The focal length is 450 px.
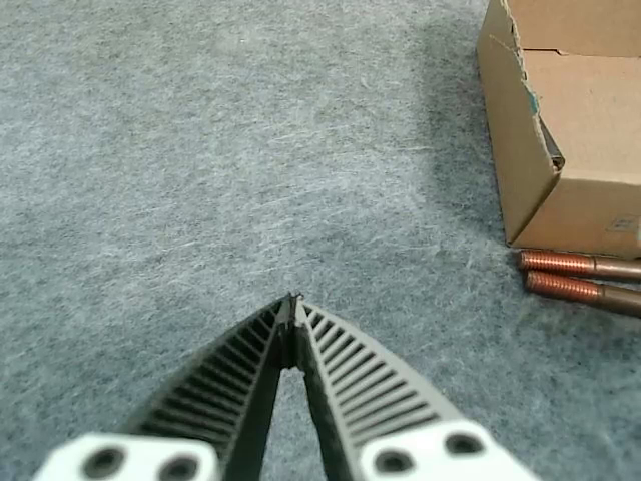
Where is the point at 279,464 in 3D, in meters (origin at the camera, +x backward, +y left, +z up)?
(-0.162, 0.015, -0.080)

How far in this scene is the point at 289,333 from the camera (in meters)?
0.123

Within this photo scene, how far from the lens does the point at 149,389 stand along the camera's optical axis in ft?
0.580

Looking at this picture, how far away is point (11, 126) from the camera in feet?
0.834

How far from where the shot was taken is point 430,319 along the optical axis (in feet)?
0.627

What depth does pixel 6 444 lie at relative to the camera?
166mm

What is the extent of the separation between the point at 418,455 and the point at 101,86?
0.277 m

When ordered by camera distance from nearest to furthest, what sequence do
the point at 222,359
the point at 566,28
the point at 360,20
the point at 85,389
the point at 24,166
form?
1. the point at 222,359
2. the point at 85,389
3. the point at 24,166
4. the point at 566,28
5. the point at 360,20

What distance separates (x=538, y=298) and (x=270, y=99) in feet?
0.580

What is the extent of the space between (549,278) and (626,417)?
59 mm

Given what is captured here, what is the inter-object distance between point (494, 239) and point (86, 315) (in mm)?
185

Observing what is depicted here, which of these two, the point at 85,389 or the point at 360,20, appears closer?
the point at 85,389

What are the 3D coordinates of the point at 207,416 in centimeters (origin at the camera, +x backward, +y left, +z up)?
(-8.7, 2.2, -3.4)

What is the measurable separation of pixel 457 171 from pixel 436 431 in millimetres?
179

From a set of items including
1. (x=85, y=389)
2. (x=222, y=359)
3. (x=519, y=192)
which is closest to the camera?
(x=222, y=359)

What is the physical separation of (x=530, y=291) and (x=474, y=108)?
11.5 cm

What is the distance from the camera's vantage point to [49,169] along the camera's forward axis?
0.778ft

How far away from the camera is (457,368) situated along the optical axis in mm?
180

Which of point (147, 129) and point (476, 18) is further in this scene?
point (476, 18)

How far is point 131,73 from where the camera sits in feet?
0.909

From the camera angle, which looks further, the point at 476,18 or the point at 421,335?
the point at 476,18

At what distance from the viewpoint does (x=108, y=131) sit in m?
0.251

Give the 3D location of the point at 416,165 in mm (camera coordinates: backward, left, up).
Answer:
(-237, -50, 39)
